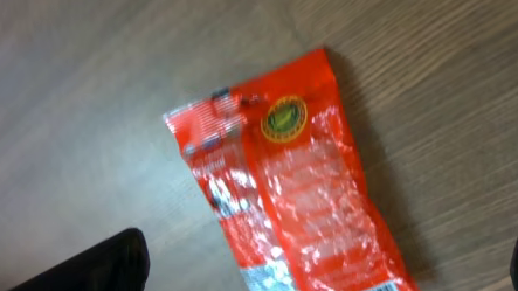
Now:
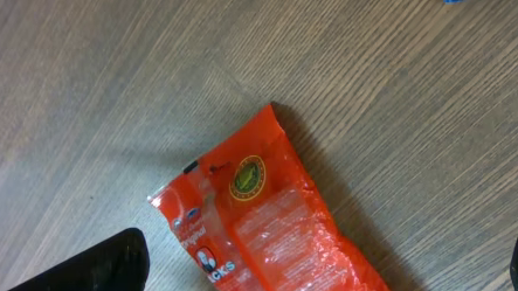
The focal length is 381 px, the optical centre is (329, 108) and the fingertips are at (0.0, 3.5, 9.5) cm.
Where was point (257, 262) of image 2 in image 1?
[276, 206]
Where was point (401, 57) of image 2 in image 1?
[477, 32]
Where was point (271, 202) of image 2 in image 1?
[305, 149]
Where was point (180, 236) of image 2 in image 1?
[192, 163]
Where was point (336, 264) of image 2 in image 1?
[360, 226]
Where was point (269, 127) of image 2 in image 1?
[318, 72]
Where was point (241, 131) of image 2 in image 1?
[285, 68]
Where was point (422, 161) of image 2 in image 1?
[469, 143]
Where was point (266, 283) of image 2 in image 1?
[279, 230]
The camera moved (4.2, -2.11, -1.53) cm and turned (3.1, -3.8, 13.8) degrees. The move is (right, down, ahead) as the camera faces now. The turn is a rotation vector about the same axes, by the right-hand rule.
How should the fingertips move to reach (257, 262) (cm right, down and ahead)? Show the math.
Match in image 1: (276, 206)
Lens distortion: small
Corrected for the turn = (276, 206) rotated by (-3.1, 3.8, -13.8) degrees = (328, 235)
Parallax in x = 328 - 257 = 71 px
Pixels from centre = 328 - 329 = -1 px
Depth = (focal length * move right - pixels from centre * move ahead) / parallax = (381 * 4.2 - (-1) * (-1.53)) / 71 = (1600.2 - 1.53) / 71 = 1598.67 / 71 = 22.5 cm
Right of the camera = (x - centre x) * depth / focal length = (257 - 329) * 22.5 / 381 = -4.3 cm
Down from the camera = (y - centre y) * depth / focal length = (262 - 108) * 22.5 / 381 = 9.1 cm
From the fingertips = (right, down, depth) - fingertips = (-4.3, 9.1, 22.5) - (0.0, 3.5, 9.5) = (-4.3, 5.6, 13.0) cm
Between the fingers? no
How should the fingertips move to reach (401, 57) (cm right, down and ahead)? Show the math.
Match in image 1: (477, 32)
Lens distortion: small
Corrected for the turn = (477, 32) rotated by (-3.1, 3.8, -13.8) degrees = (484, 15)
Parallax in x = 484 - 401 = 83 px
Pixels from centre = 484 - 329 = 155 px
Depth = (focal length * move right - pixels from centre * move ahead) / parallax = (381 * 4.2 - 155 * (-1.53)) / 83 = (1600.2 - (-237.15)) / 83 = 1837.35 / 83 = 22.1 cm
Right of the camera = (x - centre x) * depth / focal length = (401 - 329) * 22.1 / 381 = 4.2 cm
Down from the camera = (y - centre y) * depth / focal length = (57 - 108) * 22.1 / 381 = -3.0 cm
From the fingertips = (right, down, depth) - fingertips = (4.2, -3.0, 22.1) - (0.0, 3.5, 9.5) = (4.2, -6.5, 12.6) cm
Between the fingers? no
